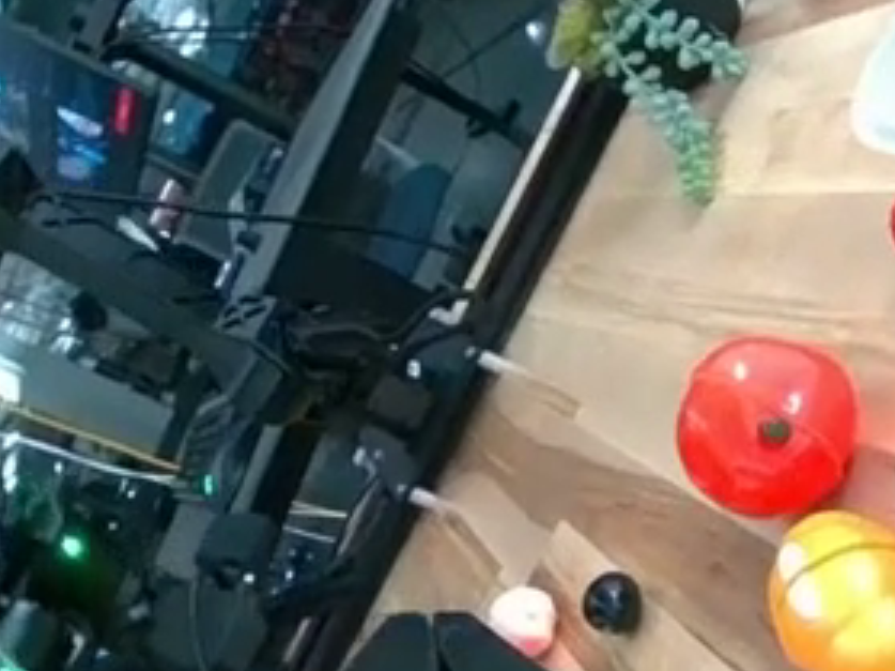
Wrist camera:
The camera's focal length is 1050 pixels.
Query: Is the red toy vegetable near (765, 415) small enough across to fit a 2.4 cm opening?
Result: No.
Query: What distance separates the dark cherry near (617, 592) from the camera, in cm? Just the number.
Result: 42.6
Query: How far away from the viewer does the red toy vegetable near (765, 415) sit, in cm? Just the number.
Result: 33.6
